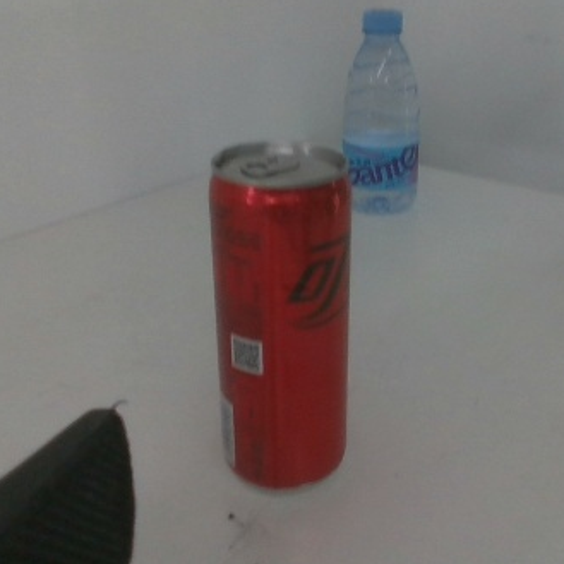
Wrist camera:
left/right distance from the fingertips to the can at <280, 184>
2.5 centimetres to the left
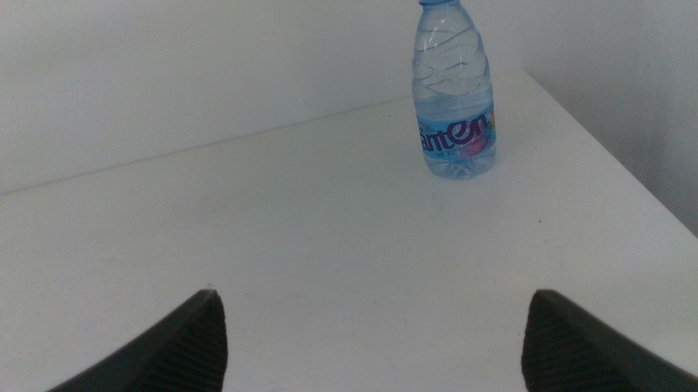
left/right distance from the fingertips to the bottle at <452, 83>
7.5 centimetres to the right
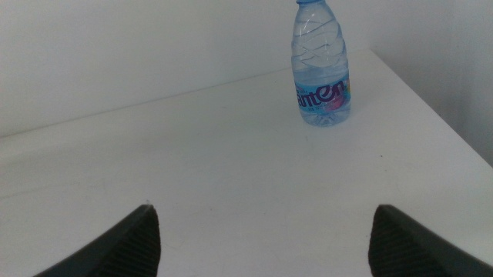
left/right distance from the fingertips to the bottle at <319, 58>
7.5 centimetres to the right
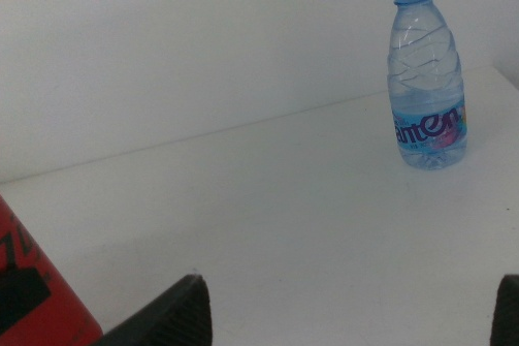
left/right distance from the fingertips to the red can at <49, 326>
16.9 centimetres to the left
